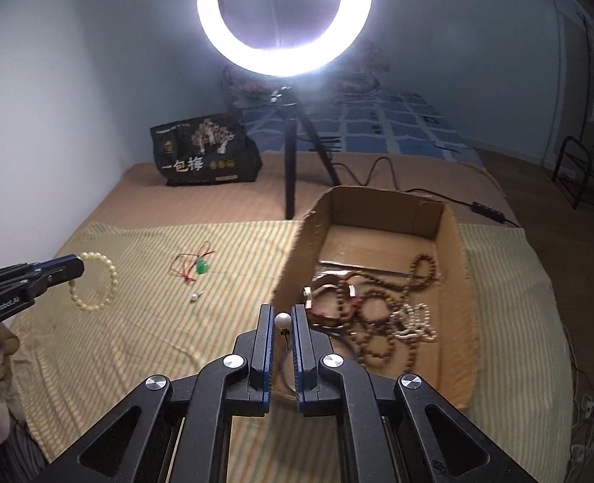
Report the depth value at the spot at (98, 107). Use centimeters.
46.5

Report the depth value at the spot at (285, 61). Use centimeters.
28.0

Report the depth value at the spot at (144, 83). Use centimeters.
60.0

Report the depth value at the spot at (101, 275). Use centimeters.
33.7

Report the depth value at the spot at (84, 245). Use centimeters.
40.2

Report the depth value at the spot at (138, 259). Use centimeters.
35.7

